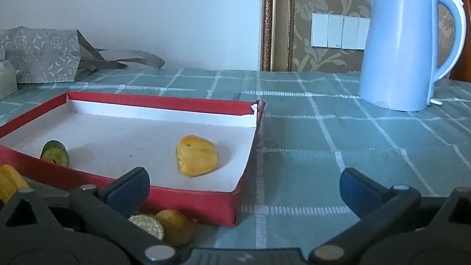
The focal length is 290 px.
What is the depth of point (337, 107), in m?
0.476
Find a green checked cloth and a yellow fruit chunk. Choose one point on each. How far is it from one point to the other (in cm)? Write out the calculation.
Green checked cloth: pixel (318, 129), depth ≈ 39.5 cm
Yellow fruit chunk: pixel (195, 153), depth ≈ 27.7 cm
Difference in the image plane ≈ 15.1 cm
Depth difference = 39.5 − 27.7 = 11.8 cm
Total distance = √(difference in the image plane² + depth difference²) = √(15.1² + 11.8²) = 19.2 cm
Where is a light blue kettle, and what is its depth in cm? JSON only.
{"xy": [400, 71], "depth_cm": 46.0}
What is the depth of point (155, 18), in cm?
82.0
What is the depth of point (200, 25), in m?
0.829
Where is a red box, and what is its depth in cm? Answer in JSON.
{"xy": [15, 143], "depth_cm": 29.3}
